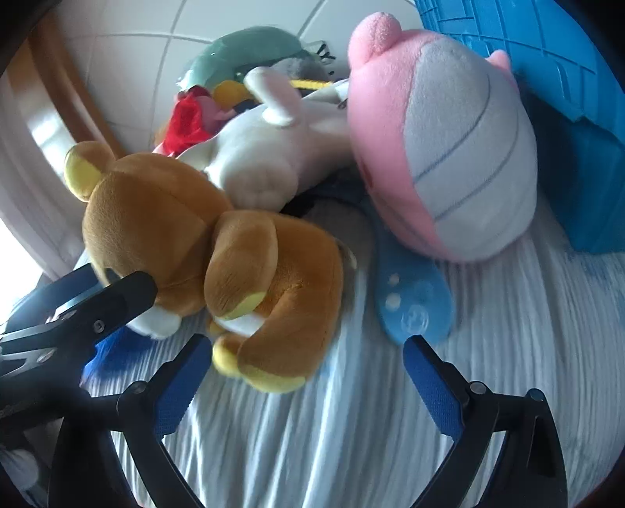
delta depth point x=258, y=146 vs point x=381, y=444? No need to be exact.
Point x=258, y=146 sits 60 mm further back.
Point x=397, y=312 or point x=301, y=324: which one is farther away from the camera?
I'd go with point x=397, y=312.
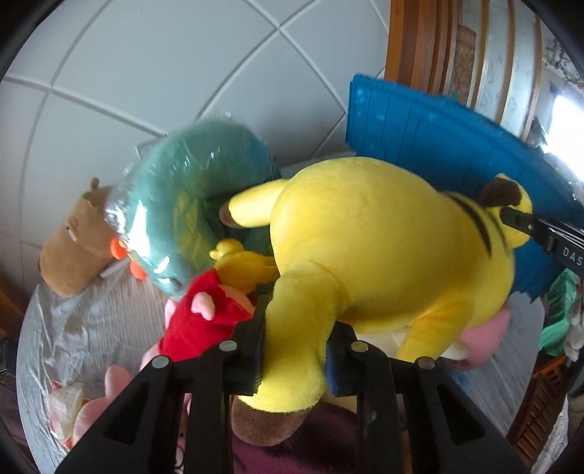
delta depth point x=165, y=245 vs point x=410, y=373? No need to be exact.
Point x=165, y=245 sits 139 mm further back.
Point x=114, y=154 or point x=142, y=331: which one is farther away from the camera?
I'd go with point x=114, y=154.
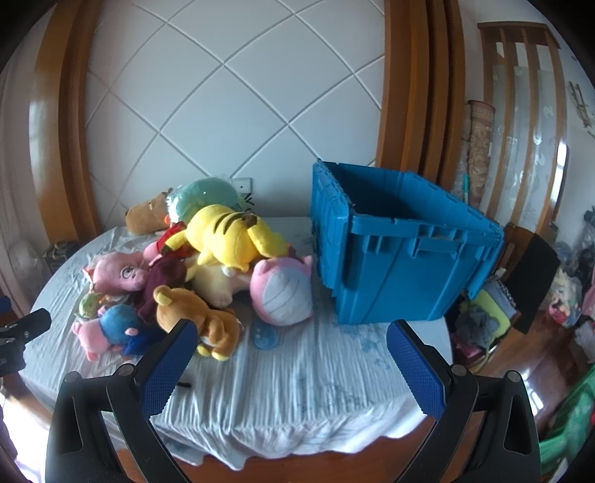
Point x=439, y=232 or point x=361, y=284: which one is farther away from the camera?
I'd go with point x=361, y=284.
